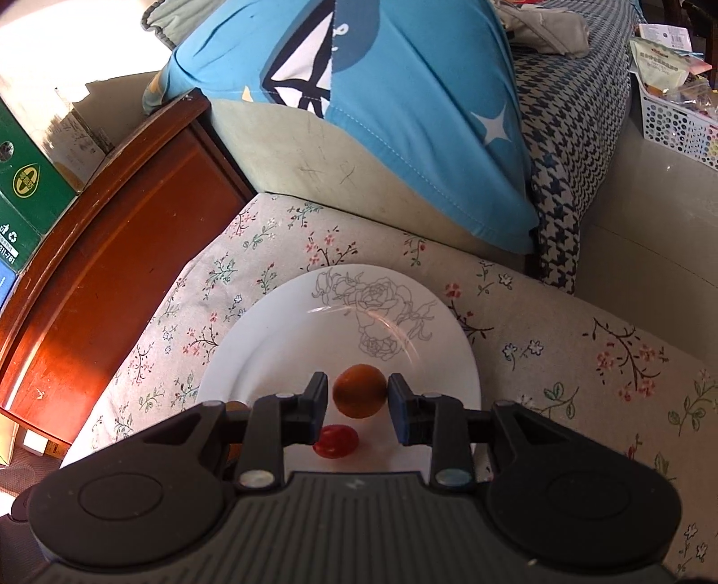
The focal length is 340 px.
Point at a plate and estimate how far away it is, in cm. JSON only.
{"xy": [332, 319], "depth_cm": 23.2}
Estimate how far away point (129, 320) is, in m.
0.336
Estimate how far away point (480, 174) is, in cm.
16.1
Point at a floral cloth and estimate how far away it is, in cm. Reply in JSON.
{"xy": [549, 351], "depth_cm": 16.0}
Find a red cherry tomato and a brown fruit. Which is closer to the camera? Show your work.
Red cherry tomato: at (337, 440), depth ≈ 16.8 cm
Brown fruit: at (360, 388), depth ≈ 14.0 cm
Compare the depths: 14.0 < 16.8
Closer to the camera: brown fruit
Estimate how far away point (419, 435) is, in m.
0.097
